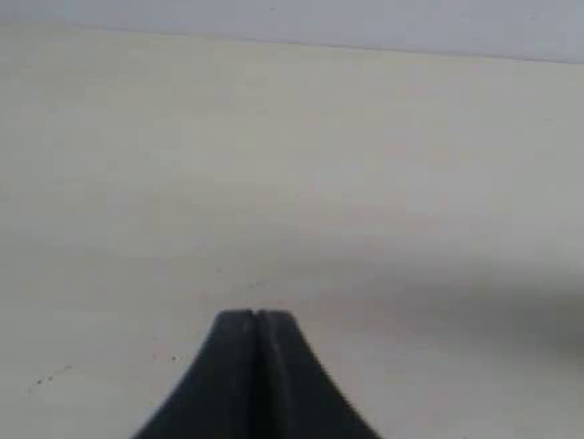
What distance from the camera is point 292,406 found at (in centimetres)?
8.5

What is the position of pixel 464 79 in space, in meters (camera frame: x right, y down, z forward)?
(0.162, -0.132, 0.627)

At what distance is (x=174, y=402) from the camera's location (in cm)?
8.6

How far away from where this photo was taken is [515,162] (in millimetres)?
517

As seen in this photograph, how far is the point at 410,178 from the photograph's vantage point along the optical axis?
1.612 feet

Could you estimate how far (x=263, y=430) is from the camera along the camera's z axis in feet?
0.32

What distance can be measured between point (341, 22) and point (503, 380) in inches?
15.92

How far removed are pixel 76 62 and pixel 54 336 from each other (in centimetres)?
33.3

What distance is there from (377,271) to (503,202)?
12.4 cm

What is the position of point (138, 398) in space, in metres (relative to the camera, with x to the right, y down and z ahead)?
(-0.075, 0.087, 0.323)

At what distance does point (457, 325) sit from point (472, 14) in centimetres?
37.5

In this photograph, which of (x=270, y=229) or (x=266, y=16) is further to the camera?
(x=266, y=16)

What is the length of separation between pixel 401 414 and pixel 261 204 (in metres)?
0.18

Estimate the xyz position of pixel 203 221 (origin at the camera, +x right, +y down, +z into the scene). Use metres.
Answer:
(-0.058, 0.001, 0.432)

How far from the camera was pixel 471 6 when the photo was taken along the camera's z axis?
633 millimetres

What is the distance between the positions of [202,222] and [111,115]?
158 mm

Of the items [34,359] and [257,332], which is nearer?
[257,332]

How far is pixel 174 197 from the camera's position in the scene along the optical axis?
45.0 cm

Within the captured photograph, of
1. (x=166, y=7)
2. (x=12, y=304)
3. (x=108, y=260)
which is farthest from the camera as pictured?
(x=166, y=7)

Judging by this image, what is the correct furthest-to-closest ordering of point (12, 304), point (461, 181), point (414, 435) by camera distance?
1. point (461, 181)
2. point (12, 304)
3. point (414, 435)

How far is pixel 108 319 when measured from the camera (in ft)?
1.18

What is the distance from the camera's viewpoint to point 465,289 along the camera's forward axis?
401 mm

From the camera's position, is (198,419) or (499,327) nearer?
(198,419)
